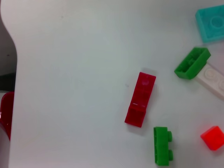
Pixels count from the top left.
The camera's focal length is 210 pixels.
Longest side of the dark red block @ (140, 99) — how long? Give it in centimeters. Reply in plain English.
4.9 centimeters or so.

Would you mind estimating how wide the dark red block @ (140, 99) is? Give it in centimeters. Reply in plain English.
Just about 1.5 centimeters.

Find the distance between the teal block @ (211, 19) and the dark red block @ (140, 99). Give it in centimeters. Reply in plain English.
Around 10.3 centimeters.

